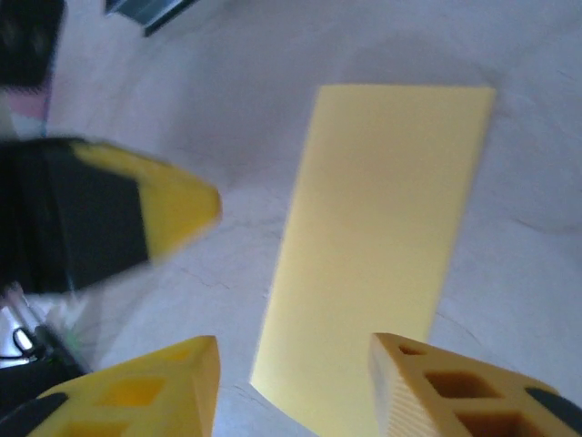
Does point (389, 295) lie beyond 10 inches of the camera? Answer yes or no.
no

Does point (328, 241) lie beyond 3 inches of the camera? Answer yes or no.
yes

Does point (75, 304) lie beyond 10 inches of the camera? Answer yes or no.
yes

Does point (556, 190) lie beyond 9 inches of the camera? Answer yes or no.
no

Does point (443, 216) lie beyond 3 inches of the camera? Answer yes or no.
yes

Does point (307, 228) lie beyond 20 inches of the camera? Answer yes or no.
no

